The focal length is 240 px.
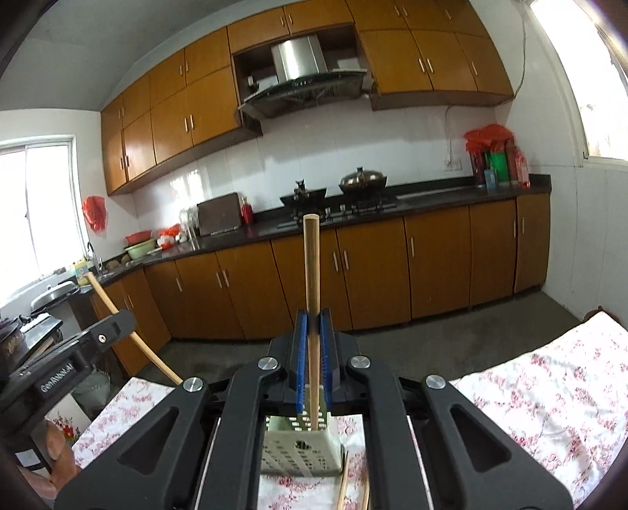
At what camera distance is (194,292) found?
1.56 meters

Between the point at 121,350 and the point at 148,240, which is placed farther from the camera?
the point at 148,240

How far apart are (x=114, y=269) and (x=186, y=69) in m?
1.76

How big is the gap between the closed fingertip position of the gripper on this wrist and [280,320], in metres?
1.46

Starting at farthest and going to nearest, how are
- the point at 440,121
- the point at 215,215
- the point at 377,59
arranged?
the point at 215,215
the point at 440,121
the point at 377,59

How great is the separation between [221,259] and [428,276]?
126.3 cm

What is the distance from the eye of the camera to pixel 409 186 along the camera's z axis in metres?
1.68

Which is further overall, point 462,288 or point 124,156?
point 124,156

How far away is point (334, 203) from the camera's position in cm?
156.6

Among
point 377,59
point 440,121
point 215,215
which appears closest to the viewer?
point 377,59

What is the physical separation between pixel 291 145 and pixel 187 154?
83.1 centimetres

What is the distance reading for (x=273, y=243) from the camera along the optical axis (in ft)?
4.51

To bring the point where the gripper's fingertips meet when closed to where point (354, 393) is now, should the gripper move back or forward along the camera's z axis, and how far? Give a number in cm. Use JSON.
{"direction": "back", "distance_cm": 6.4}

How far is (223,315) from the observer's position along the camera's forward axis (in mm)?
1576

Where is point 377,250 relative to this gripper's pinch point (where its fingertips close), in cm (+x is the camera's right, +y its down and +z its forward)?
(34.9, -6.1, 117.3)

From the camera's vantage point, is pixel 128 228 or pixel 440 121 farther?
pixel 128 228

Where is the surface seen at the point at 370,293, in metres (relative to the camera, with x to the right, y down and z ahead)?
(0.331, 0.226, 1.382)

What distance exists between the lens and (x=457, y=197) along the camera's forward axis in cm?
125.2

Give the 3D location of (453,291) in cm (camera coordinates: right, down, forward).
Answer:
(86.6, 22.4, 130.8)

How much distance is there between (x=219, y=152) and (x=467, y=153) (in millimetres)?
2056

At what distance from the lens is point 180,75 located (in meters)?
1.28

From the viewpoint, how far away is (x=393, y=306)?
1.39 metres

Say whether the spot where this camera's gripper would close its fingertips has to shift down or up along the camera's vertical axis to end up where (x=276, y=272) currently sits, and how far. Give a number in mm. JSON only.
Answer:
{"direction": "down", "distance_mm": 67}

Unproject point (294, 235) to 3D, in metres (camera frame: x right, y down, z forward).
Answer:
(-0.108, -0.108, 1.348)

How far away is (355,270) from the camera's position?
4.431ft

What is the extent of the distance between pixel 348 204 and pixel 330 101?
82.8cm

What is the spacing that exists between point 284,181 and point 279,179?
0.04 metres
